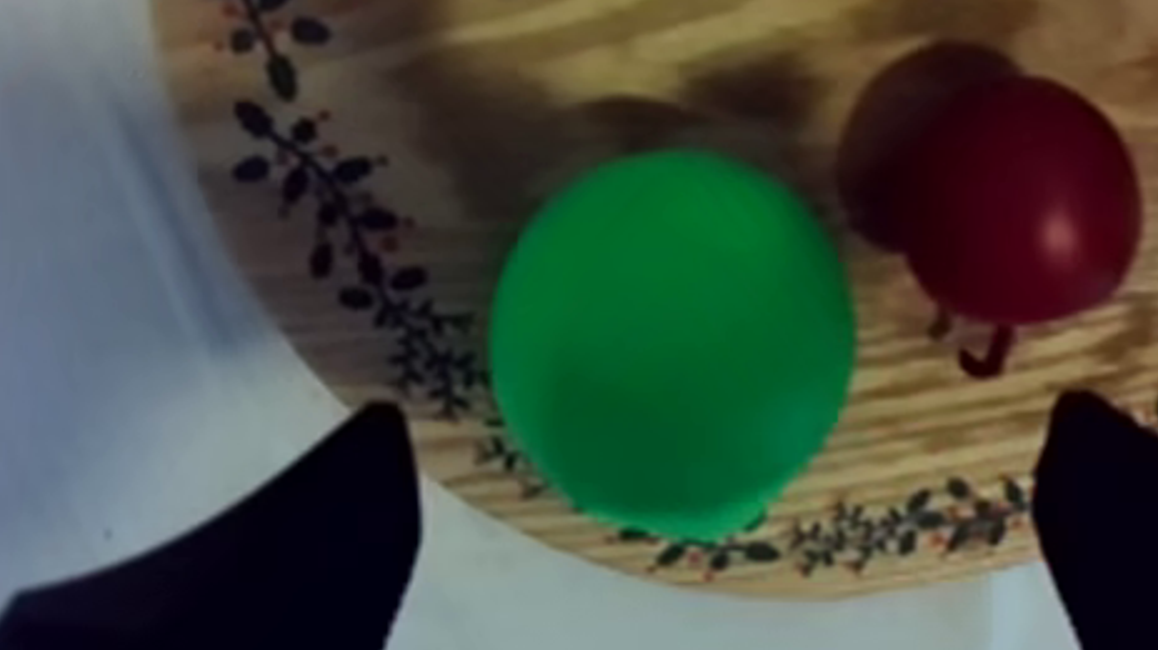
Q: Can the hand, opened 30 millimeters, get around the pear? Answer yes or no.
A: No
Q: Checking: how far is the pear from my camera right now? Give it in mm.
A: 157
